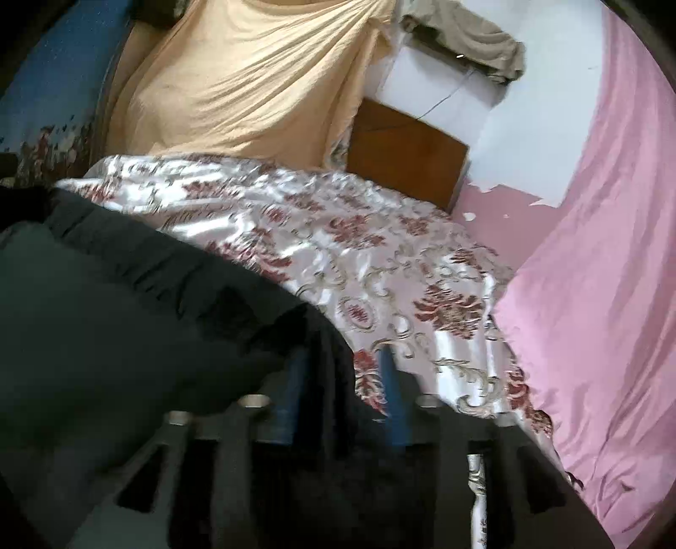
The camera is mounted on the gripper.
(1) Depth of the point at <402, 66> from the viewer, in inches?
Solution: 43.8 in.
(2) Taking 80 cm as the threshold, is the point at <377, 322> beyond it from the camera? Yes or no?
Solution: no
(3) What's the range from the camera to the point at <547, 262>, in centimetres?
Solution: Its depth is about 52.1 cm.
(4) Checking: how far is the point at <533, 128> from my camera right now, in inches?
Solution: Roughly 32.5 in from the viewpoint.
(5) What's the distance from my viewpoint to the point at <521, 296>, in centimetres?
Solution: About 53.6 cm.
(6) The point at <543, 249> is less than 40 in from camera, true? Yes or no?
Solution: yes
